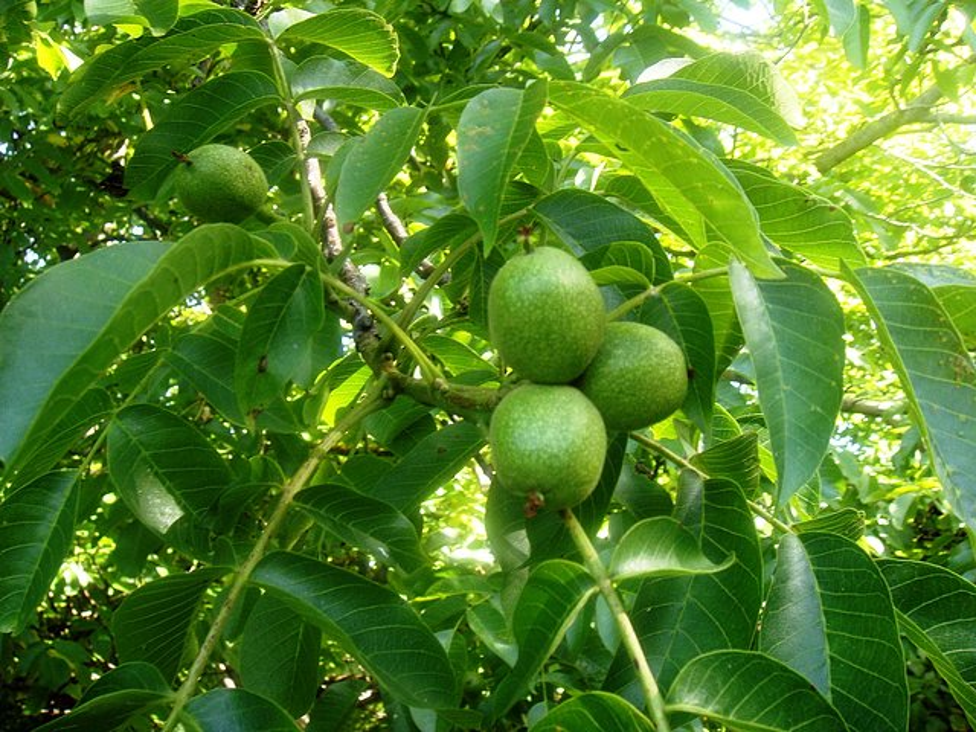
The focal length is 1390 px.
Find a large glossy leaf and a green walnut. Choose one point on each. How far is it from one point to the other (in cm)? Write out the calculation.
Large glossy leaf: at (795, 366), depth ≈ 48.0 cm
Green walnut: at (546, 316), depth ≈ 49.1 cm
Offset across the image ≈ 8.7 cm
Depth offset = 49.1 - 48.0 = 1.1 cm
Total distance = √(offset across the image² + depth offset²) = √(8.7² + 1.1²) = 8.8 cm
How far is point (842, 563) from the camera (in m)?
0.504
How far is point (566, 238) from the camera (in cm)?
57.1
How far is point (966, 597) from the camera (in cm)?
50.3
